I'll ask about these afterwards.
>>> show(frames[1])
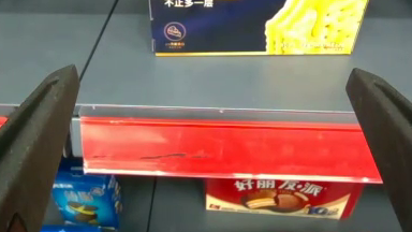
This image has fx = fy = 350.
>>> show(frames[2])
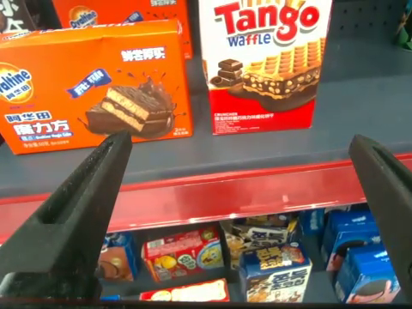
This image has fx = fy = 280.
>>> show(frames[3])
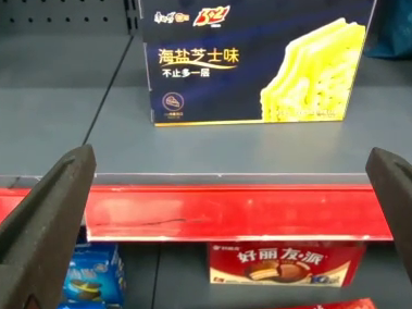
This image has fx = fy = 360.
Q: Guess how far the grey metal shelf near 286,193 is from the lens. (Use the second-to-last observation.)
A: That's 24.7 centimetres.
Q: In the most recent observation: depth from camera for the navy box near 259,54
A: That's 28.3 centimetres.
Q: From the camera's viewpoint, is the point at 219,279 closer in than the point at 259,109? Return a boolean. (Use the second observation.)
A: false
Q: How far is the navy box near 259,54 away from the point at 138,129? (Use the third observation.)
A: 11.6 centimetres or so.
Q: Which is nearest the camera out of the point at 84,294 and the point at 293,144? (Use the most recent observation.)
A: Pretty sure it's the point at 293,144.
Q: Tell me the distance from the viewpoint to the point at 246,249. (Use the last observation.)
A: The depth is 59.8 centimetres.
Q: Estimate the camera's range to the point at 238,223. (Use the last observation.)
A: Roughly 26.2 centimetres from the viewpoint.
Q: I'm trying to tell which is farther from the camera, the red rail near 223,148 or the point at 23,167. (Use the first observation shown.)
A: The red rail near 223,148, it's more distant.
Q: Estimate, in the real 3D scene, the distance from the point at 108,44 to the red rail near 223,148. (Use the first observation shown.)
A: My estimate is 13.7 centimetres.
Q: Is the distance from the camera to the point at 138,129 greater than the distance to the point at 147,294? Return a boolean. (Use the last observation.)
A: false
